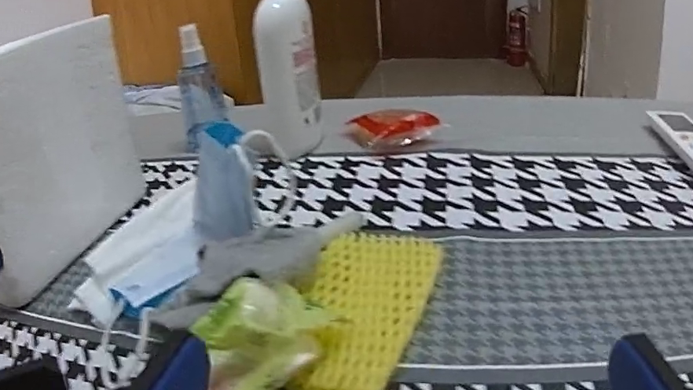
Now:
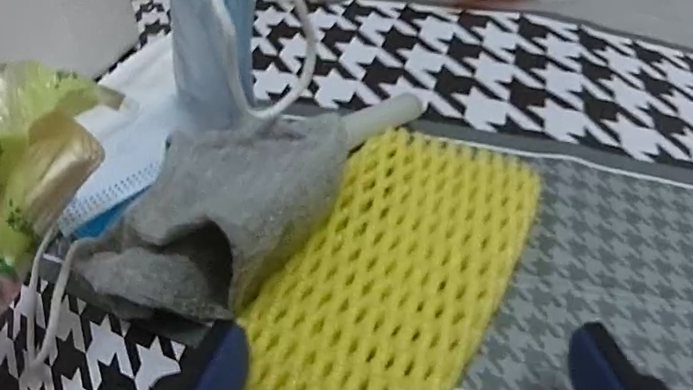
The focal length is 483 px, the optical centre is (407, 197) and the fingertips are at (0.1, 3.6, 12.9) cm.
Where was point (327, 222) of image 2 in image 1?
[311, 287]
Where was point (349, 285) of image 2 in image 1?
[329, 317]
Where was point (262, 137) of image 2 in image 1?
[268, 239]
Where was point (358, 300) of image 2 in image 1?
[336, 324]
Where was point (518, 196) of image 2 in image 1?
[427, 259]
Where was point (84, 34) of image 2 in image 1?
[110, 183]
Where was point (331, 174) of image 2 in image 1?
[312, 255]
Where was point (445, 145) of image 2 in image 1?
[380, 239]
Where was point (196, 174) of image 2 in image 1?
[231, 258]
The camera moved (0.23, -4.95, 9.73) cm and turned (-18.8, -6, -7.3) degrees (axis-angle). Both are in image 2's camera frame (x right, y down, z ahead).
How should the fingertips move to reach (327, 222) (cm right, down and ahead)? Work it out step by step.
Match in image 1: (311, 287)
Lens distortion: small
Without the rotation = (311, 287) rotated by (18.8, 6, 7.3) degrees = (363, 118)
Disparity in y = 118 - 222 = -104 px
Pixels from centre = 118 - 197 = -79 px
Depth = (focal length * move down - pixels from centre * move ahead) / disparity = (483 * (-4.95) - (-79) * 9.73) / (-104) = (-2390.85 - (-768.67)) / (-104) = -1622.18 / (-104) = 15.6 cm
Right of the camera = (x - centre x) * depth / focal length = (327 - 407) * 15.6 / 483 = -2.6 cm
Down from the camera = (y - centre y) * depth / focal length = (222 - 197) * 15.6 / 483 = 0.8 cm
Offset = (right, down, depth) - fingertips = (-2.6, 0.8, 15.6) - (0.1, 3.6, 12.9) = (-2.7, -2.8, 2.7) cm
Between the fingers? no
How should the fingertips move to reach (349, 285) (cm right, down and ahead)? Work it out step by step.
Match in image 1: (329, 317)
Lens distortion: small
Without the rotation = (329, 317) rotated by (18.8, 6, 7.3) degrees = (378, 149)
Disparity in y = 149 - 285 = -136 px
Pixels from centre = 149 - 197 = -48 px
Depth = (focal length * move down - pixels from centre * move ahead) / disparity = (483 * (-4.95) - (-48) * 9.73) / (-136) = (-2390.85 - (-467.04)) / (-136) = -1923.81 / (-136) = 14.1 cm
Right of the camera = (x - centre x) * depth / focal length = (349 - 407) * 14.1 / 483 = -1.7 cm
Down from the camera = (y - centre y) * depth / focal length = (285 - 197) * 14.1 / 483 = 2.6 cm
Offset = (right, down, depth) - fingertips = (-1.7, 2.6, 14.1) - (0.1, 3.6, 12.9) = (-1.8, -1.0, 1.2) cm
Between the fingers? maybe
